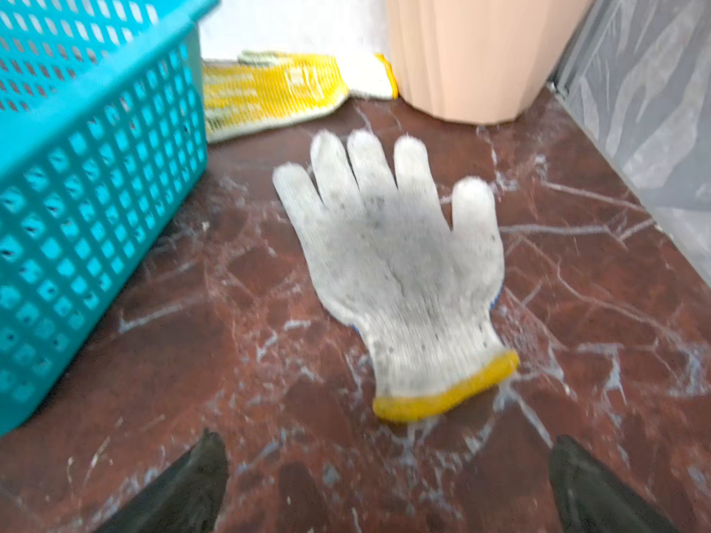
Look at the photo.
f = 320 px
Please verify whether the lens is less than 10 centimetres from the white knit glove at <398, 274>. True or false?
false
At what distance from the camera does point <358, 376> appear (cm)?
approx. 17.1 centimetres
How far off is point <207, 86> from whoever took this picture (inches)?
approx. 12.5 inches
